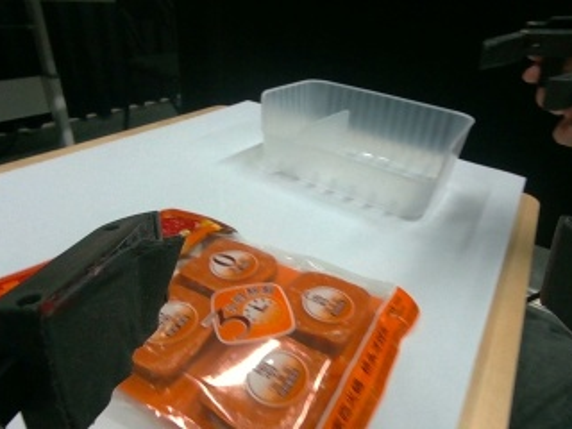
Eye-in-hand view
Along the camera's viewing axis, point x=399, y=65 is 1.2 metres out.
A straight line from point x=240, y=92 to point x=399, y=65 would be 0.7 metres long.
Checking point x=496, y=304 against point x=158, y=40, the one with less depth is point x=496, y=304.
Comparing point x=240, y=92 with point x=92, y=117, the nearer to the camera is point x=240, y=92.
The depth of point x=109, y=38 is 2.4 metres.
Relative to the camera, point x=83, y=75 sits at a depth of 2.3 metres.
